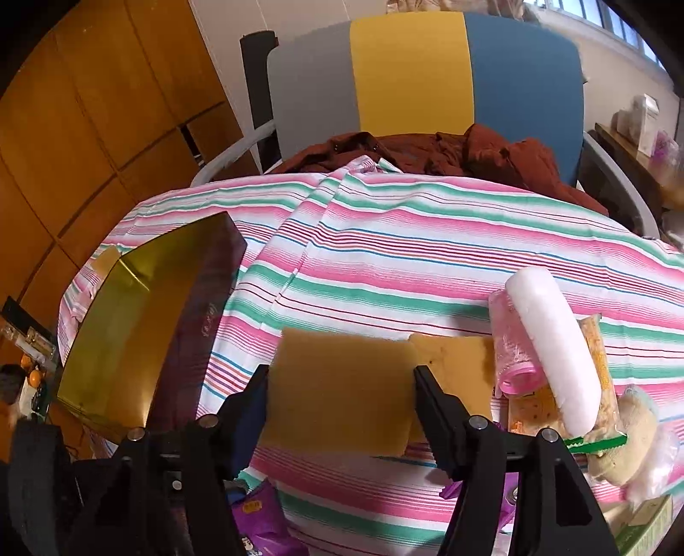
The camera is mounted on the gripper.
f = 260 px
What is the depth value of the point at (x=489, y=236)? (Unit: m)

0.243

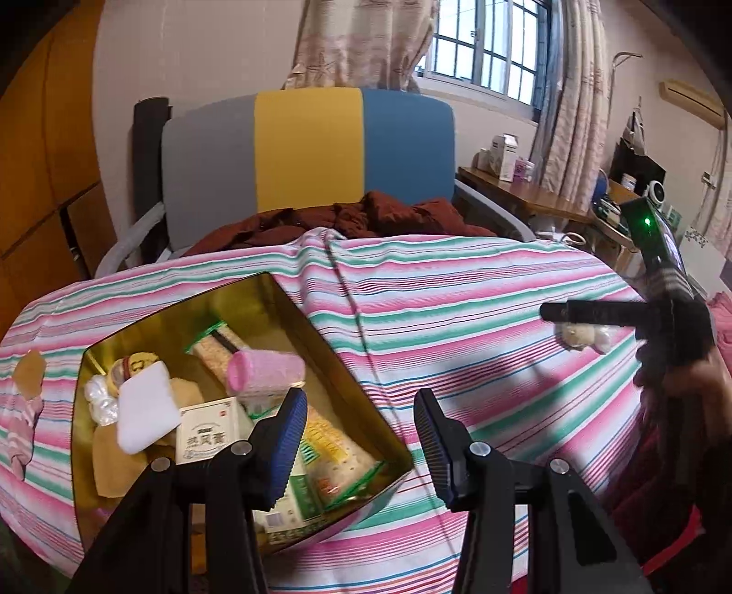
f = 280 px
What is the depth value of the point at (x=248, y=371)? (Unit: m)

0.198

